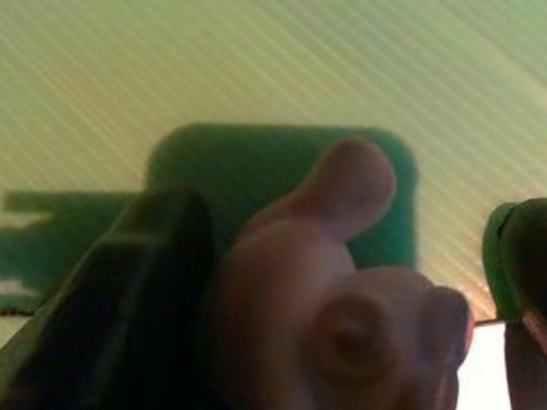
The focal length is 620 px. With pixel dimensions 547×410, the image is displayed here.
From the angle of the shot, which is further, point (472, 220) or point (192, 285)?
point (472, 220)

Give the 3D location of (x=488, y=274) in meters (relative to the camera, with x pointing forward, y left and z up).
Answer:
(0.109, -0.039, -0.013)

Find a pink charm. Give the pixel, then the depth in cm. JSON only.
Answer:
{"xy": [336, 323], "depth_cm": 7.9}

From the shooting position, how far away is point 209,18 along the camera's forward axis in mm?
124

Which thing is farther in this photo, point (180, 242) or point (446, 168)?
point (446, 168)

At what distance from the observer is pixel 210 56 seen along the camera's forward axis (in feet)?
0.399

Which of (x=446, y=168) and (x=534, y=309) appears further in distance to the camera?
(x=446, y=168)

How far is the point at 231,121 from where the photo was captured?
0.118 meters

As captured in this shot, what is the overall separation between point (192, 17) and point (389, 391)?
0.082 metres

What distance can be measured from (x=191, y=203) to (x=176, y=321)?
19mm

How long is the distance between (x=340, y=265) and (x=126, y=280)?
3.0 cm

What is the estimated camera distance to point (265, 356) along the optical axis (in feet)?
0.265

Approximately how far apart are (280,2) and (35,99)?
5.2cm

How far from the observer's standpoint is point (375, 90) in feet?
0.384

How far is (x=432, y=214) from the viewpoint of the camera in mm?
111

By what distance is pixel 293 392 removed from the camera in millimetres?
81

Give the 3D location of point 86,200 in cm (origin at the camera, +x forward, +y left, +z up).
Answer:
(11.5, 3.4, 0.1)

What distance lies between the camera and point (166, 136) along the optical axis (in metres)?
0.118
